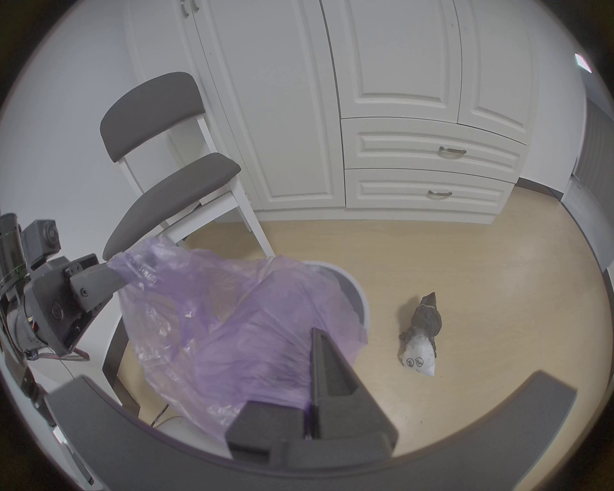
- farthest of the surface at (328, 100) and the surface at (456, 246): The surface at (456, 246).
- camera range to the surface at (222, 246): 82.3 centimeters.
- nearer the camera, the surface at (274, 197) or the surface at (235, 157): The surface at (235, 157).
